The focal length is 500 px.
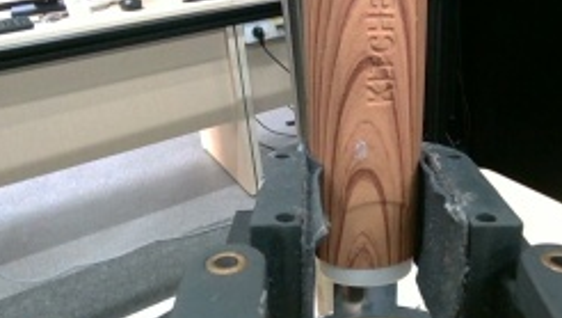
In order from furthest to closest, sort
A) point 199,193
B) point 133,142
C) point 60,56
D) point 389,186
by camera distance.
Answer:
point 199,193 → point 133,142 → point 60,56 → point 389,186

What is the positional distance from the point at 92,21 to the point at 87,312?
85.3cm

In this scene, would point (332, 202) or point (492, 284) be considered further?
point (332, 202)

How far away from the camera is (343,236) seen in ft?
0.350

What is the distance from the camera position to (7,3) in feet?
5.777

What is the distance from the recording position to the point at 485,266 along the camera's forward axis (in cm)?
7.7

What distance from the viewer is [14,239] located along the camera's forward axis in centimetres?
193.4

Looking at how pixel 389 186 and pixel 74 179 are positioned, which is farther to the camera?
pixel 74 179

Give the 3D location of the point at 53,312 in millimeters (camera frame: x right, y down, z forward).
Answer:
(-678, 460, 1559)

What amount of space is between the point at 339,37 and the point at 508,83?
1206mm

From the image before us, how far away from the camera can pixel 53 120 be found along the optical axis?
1575 mm

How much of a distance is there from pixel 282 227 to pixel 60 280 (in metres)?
1.806

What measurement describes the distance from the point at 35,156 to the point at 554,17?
1487 millimetres

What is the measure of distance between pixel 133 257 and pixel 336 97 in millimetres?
1772

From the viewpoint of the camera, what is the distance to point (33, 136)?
61.60 inches

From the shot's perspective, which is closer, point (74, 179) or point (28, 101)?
point (28, 101)

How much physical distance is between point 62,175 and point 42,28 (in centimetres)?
109.5

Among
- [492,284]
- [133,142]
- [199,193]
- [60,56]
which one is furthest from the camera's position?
[199,193]

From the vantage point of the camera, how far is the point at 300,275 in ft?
0.263

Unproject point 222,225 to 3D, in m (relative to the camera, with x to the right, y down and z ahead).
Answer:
(-0.211, 0.246, 1.881)

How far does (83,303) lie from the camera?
1.586 metres

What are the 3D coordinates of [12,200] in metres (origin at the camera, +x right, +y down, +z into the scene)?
(-1.121, 0.172, 2.188)

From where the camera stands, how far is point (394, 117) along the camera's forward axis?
0.100 m
